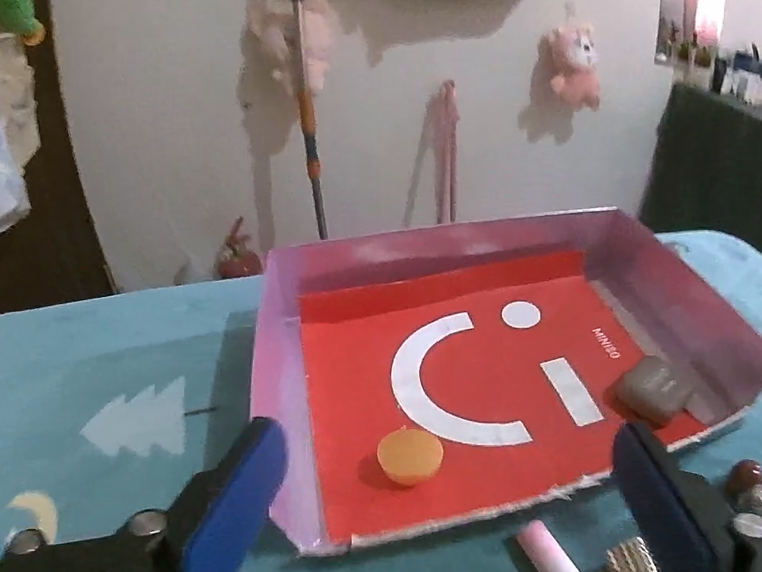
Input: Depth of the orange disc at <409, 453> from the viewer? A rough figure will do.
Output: ~26 cm.
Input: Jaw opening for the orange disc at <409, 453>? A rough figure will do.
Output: ~4 cm.
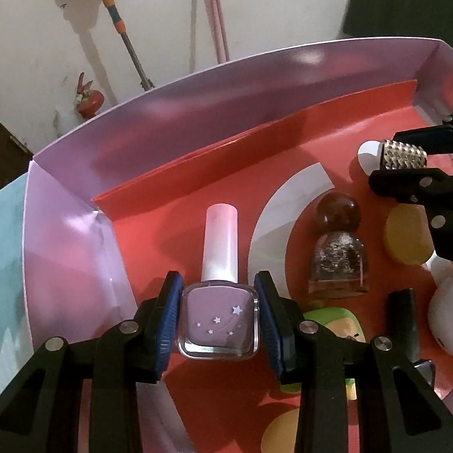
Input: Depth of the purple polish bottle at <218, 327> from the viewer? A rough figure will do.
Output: ~10 cm.
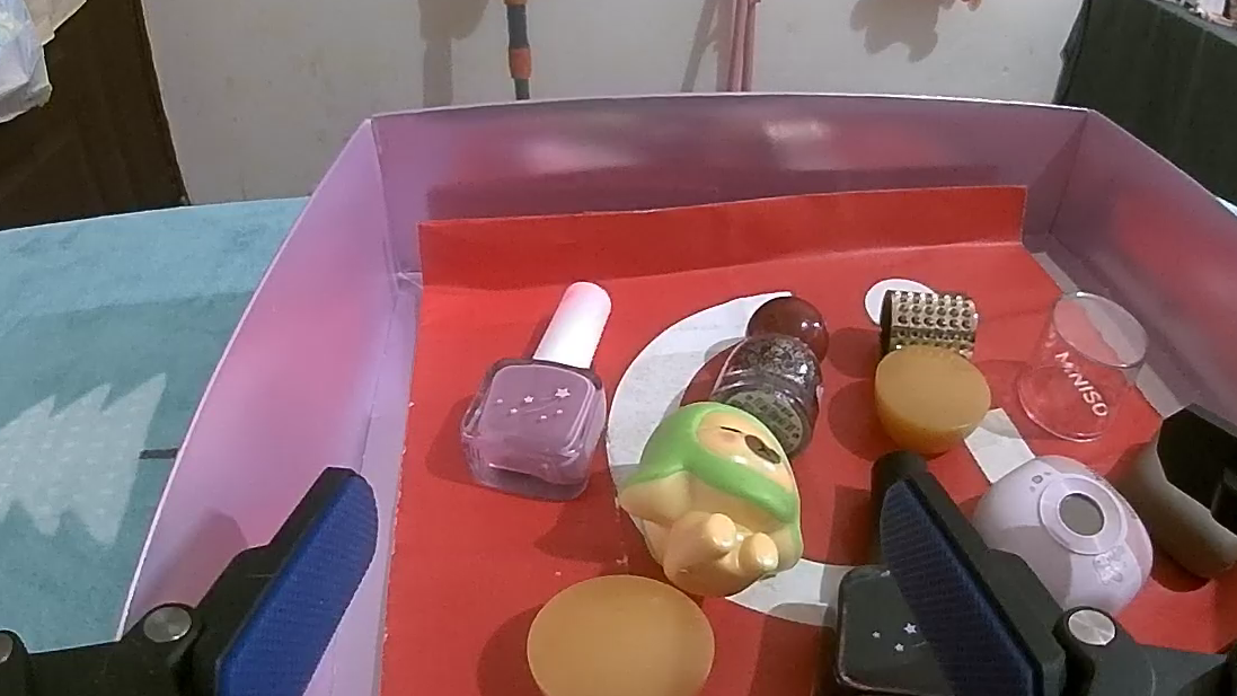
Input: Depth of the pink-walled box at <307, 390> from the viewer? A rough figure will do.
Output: ~16 cm.
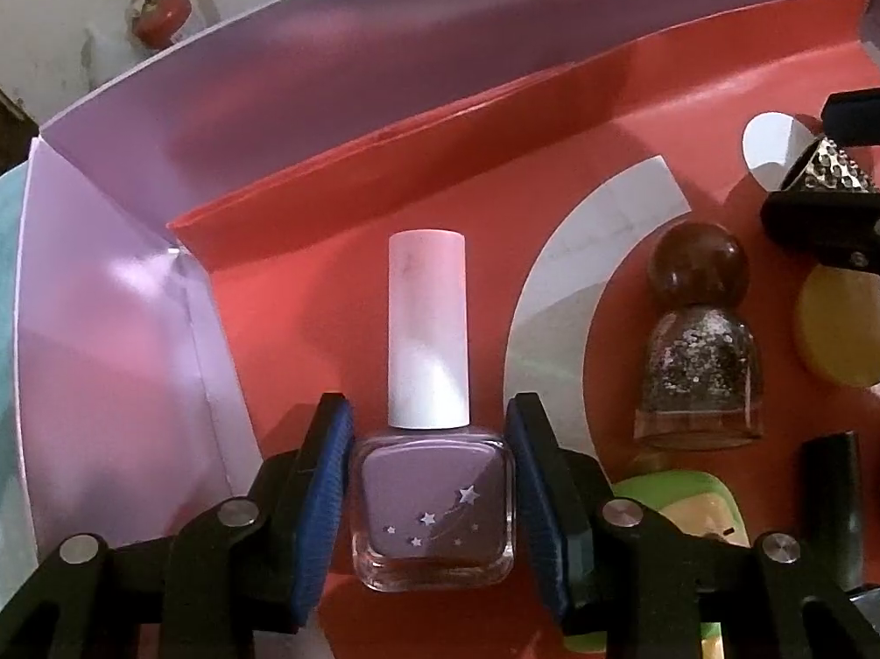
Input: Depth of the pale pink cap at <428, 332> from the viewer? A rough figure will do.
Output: ~12 cm.
